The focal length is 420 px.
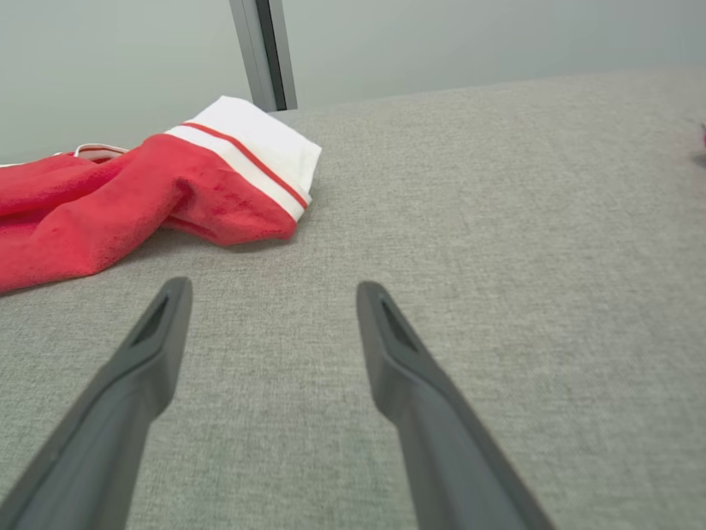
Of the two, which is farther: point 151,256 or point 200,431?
point 151,256

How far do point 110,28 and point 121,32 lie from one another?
1.7 centimetres

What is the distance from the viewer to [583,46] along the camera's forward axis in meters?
0.64

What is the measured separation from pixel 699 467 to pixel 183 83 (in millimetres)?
711

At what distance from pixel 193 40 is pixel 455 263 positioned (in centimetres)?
59.4

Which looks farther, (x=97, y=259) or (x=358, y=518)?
(x=97, y=259)

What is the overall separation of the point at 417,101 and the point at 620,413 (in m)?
0.28

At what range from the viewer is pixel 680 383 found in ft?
0.50

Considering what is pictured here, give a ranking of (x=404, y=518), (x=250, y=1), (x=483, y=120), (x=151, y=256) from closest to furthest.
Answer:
(x=404, y=518) → (x=151, y=256) → (x=483, y=120) → (x=250, y=1)

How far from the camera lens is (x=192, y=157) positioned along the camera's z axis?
0.20 meters

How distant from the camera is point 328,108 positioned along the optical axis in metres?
0.38

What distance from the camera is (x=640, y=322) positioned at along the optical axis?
0.17 meters

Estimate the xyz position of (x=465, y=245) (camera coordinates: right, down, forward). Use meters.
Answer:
(0.050, -0.009, 0.204)

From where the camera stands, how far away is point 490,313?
0.17 m

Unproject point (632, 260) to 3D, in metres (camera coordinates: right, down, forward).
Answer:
(0.114, -0.002, 0.193)

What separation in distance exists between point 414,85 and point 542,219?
51.1 centimetres

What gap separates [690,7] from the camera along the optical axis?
1.992 feet

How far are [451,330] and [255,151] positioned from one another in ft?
0.42

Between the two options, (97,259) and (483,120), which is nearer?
(97,259)

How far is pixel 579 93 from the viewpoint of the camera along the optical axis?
0.34 metres

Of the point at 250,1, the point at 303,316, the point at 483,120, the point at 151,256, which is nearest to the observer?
the point at 303,316

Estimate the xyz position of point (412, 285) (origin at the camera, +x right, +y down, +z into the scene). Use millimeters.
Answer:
(25, 9, 187)

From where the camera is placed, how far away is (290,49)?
2.037 ft
